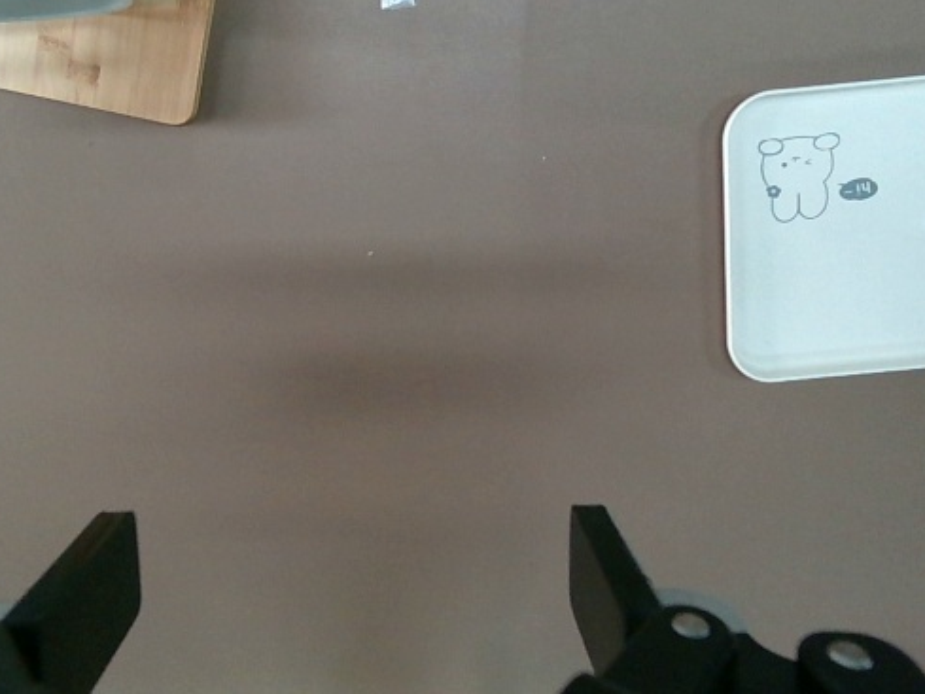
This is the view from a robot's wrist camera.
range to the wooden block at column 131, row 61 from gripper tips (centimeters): 45
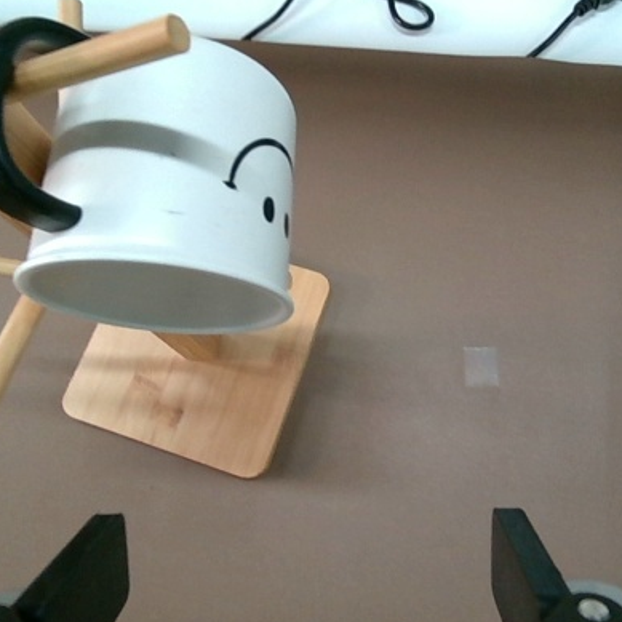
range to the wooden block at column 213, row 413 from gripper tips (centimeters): 29
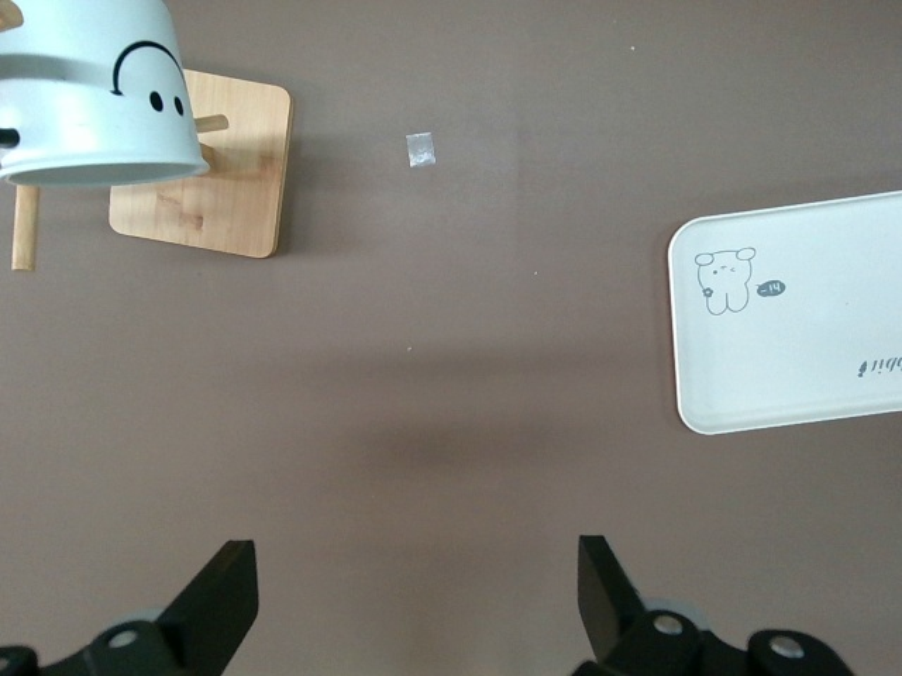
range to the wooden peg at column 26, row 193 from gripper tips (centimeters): 30
